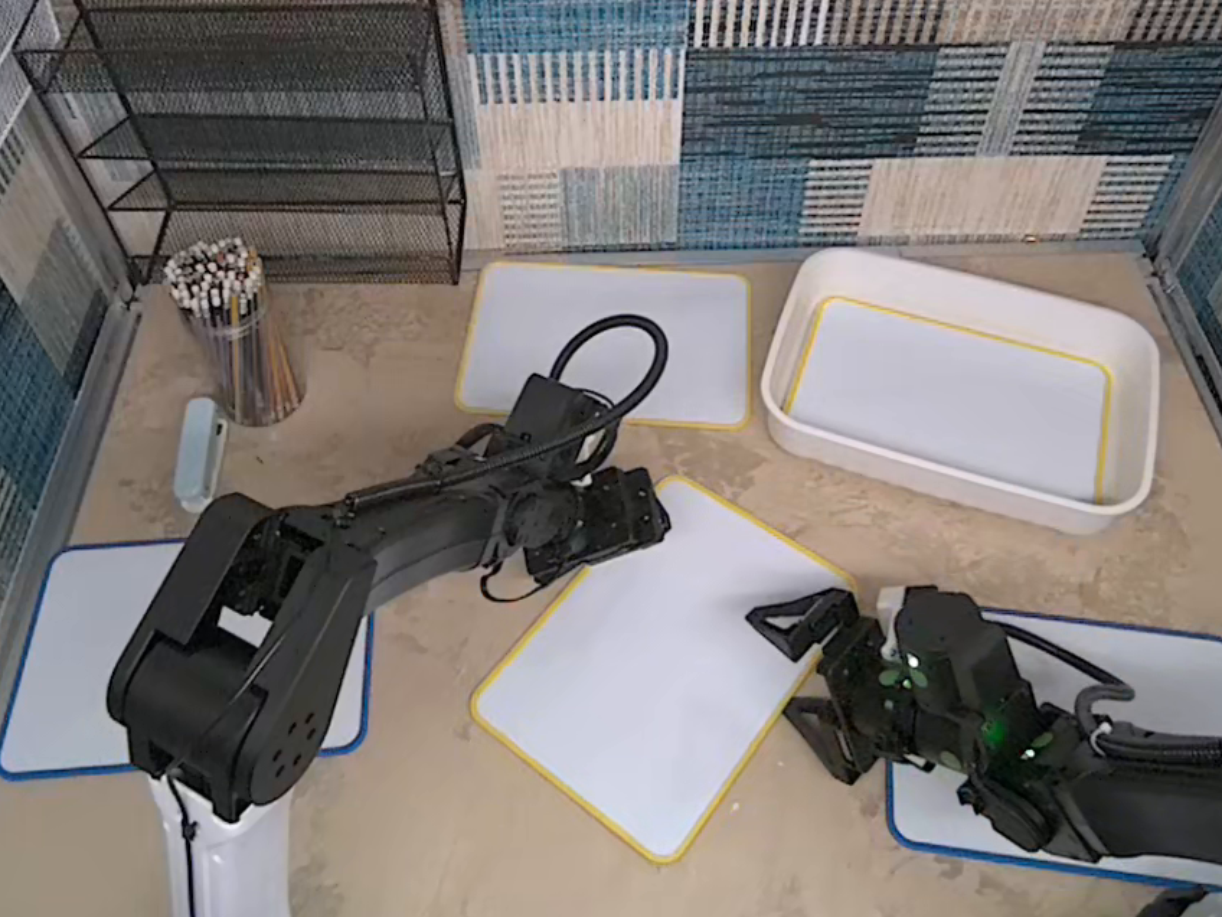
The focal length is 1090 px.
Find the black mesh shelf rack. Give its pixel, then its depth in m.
(293, 107), 1.115 m
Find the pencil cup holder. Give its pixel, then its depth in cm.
(216, 284), 95.9 cm
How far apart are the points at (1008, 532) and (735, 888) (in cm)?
40.4
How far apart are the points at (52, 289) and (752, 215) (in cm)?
75.6
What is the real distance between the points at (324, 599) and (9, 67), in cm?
59.3
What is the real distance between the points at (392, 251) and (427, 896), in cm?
69.7
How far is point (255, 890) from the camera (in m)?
0.593
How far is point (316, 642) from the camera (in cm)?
51.3
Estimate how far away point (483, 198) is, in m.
1.209
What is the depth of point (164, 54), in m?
1.048
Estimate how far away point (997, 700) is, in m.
0.693
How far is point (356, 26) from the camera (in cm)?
103.9
